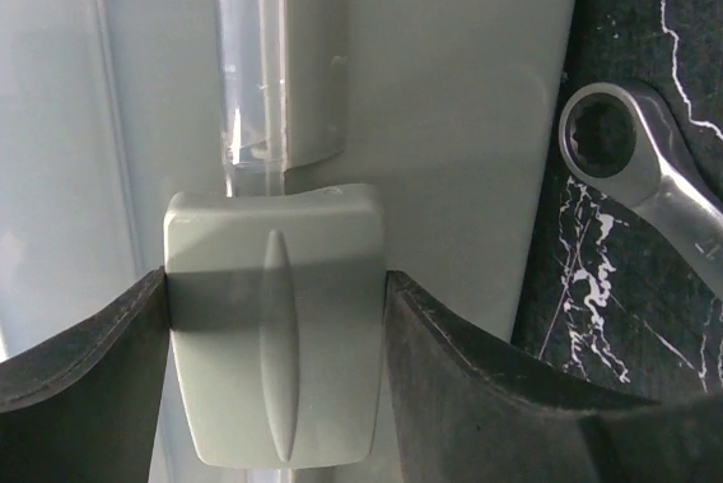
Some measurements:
the wrench left-right offset ... 0.103 m to the right
end effector to the wrench axial ... 0.039 m
